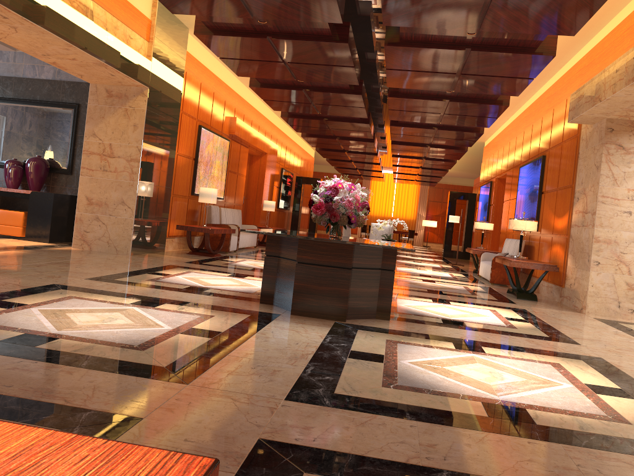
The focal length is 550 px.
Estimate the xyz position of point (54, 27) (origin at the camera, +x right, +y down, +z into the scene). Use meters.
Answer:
(-3.08, -2.21, 6.43)

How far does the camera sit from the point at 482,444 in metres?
2.43

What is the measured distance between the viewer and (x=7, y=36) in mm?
6773

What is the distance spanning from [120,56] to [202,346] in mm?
5771

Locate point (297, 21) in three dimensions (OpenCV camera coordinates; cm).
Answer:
(-25, -247, 696)

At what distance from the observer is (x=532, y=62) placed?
23.8ft

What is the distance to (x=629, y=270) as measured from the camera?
24.7 feet

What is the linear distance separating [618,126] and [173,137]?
7230 mm

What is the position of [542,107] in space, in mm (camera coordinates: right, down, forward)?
(4626, -2228, 11277)

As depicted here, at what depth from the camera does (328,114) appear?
1242cm

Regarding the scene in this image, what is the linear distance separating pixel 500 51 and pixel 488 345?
4.08 m

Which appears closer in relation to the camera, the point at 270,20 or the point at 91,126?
the point at 270,20

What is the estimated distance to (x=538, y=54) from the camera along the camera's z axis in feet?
22.8

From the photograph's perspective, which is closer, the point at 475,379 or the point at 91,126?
the point at 475,379

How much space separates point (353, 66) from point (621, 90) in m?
3.74

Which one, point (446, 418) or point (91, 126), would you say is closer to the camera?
point (446, 418)

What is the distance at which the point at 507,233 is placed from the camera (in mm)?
13382

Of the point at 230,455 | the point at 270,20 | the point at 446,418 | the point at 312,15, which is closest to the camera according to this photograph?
the point at 230,455

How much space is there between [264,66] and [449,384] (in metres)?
6.76

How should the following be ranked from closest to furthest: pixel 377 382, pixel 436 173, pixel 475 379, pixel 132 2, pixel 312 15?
pixel 377 382, pixel 475 379, pixel 312 15, pixel 132 2, pixel 436 173

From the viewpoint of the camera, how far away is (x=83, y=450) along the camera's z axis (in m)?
0.82

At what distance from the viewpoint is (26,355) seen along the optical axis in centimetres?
301

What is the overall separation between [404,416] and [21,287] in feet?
12.9
